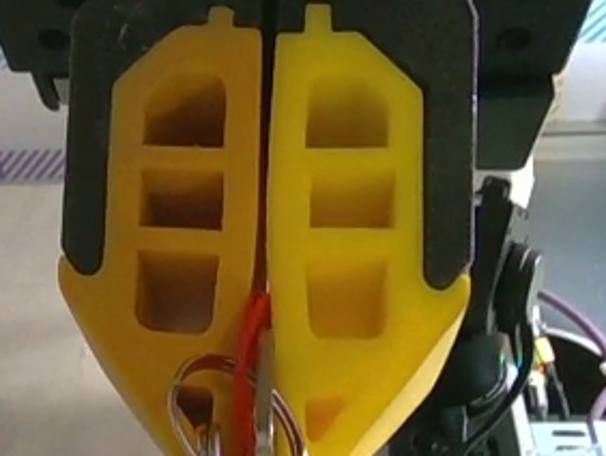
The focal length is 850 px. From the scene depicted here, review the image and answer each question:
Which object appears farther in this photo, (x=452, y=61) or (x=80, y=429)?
(x=80, y=429)

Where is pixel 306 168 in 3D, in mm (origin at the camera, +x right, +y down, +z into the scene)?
(0, -7, 106)

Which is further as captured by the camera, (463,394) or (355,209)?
(463,394)

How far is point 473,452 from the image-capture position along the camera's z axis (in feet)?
1.527

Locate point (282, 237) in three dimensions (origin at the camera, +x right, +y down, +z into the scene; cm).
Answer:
(-0.3, 0.1, 10.5)

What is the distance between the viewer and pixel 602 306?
58.2cm

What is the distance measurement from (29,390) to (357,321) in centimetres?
47.0

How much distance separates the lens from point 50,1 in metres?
0.133

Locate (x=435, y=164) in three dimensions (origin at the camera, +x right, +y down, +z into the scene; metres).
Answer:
(0.016, -0.008, 0.107)

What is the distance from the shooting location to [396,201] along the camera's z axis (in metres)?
0.106

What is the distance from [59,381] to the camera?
0.537 m

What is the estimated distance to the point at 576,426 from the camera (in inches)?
19.78

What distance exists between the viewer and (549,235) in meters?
0.647

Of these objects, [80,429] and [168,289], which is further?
[80,429]

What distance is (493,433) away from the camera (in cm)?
48.0

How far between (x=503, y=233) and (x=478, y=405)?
0.130 m

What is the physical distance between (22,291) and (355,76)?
554 mm

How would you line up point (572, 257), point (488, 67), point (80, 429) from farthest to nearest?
point (572, 257) > point (80, 429) > point (488, 67)

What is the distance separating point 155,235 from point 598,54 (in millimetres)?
699

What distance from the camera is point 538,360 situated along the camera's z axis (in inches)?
21.26

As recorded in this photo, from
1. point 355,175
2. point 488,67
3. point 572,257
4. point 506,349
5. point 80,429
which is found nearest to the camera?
point 355,175

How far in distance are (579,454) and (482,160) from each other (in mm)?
364
